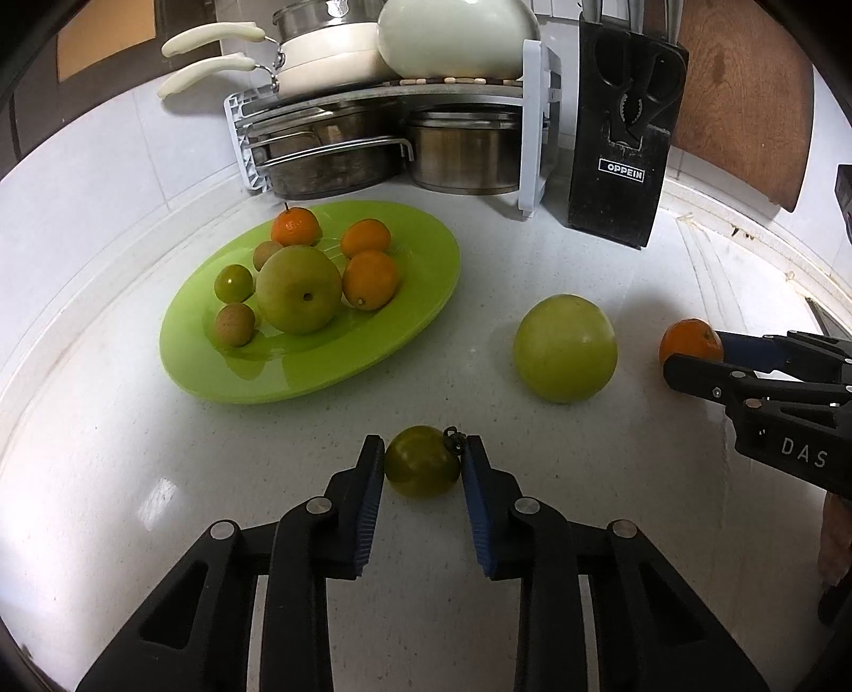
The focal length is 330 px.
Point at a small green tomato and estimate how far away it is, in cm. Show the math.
Pixel: (422, 461)
Edges: (400, 432), (438, 495)
Apparent span = √((438 - 400)² + (495 - 432)²) = 74 px
Real span ≈ 2.7 cm
Distance from the camera = focal length × real span / apparent span = 330 × 2.7 / 74 = 12.0 cm
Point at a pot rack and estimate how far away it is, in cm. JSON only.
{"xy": [384, 139], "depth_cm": 29.4}
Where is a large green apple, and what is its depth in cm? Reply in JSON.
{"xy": [565, 349], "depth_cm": 12.5}
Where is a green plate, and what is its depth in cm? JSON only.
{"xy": [416, 320], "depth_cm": 16.6}
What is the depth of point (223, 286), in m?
0.199
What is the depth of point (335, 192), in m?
0.350
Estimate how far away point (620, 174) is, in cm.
20.8
